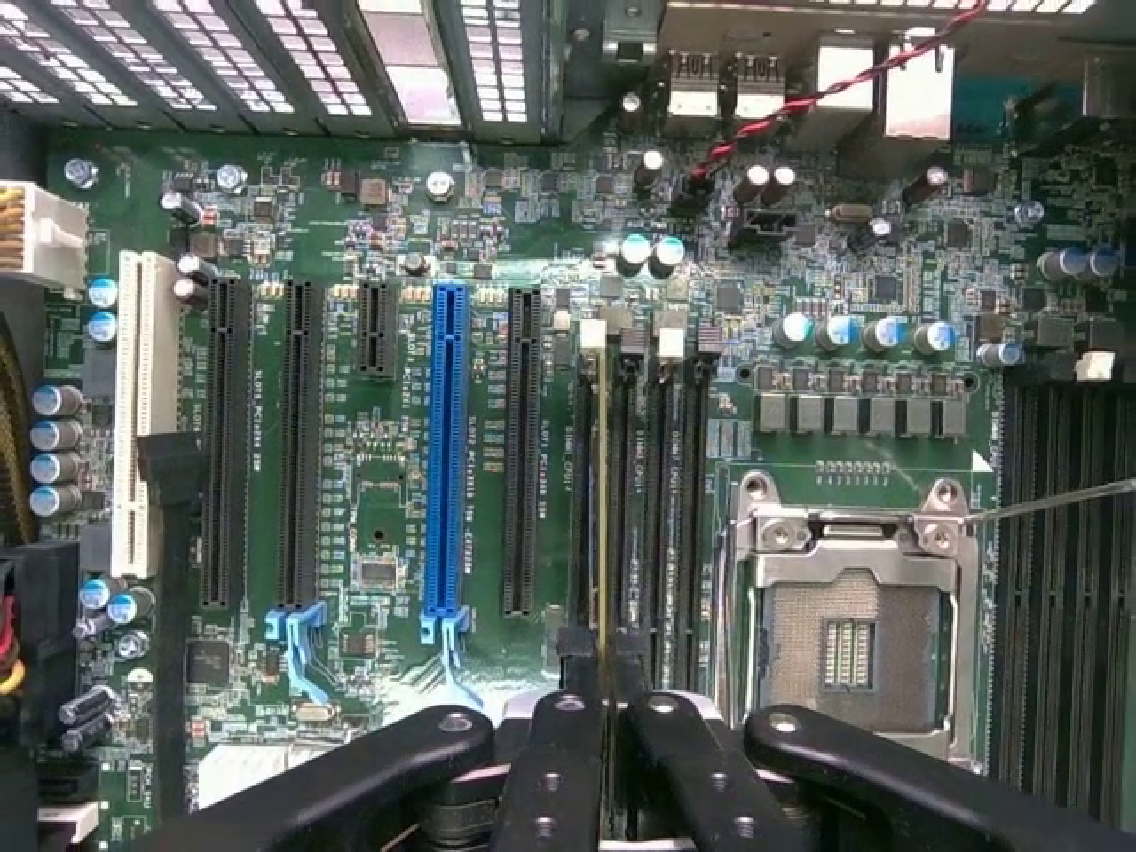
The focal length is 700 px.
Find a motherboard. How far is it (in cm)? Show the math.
Position in the image: (510, 398)
Edge pixels: (57, 489), (999, 479)
Span in the image = √((999 - 57)² + (489 - 479)²) = 942 px
Physical span ≈ 27.0 cm
Distance from the camera = focal length · physical span / span in the image = 700 · 27.0 / 942 = 20.1 cm
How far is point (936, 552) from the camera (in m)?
0.20
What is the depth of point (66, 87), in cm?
17.4
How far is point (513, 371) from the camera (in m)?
0.19
